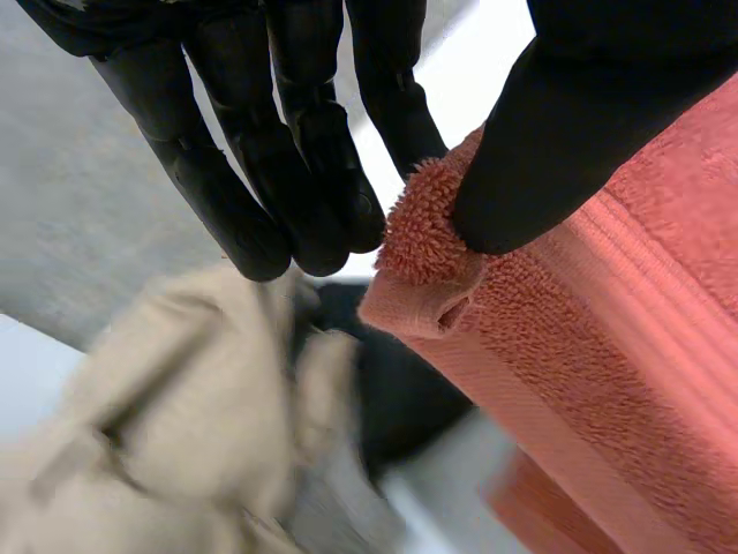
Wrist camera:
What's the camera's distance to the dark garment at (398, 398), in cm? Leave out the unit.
27
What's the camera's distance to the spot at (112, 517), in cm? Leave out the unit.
21
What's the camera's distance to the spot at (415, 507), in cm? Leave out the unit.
27
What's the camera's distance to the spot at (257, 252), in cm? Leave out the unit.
12
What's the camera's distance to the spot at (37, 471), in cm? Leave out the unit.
24
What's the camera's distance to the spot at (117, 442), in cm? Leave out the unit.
25
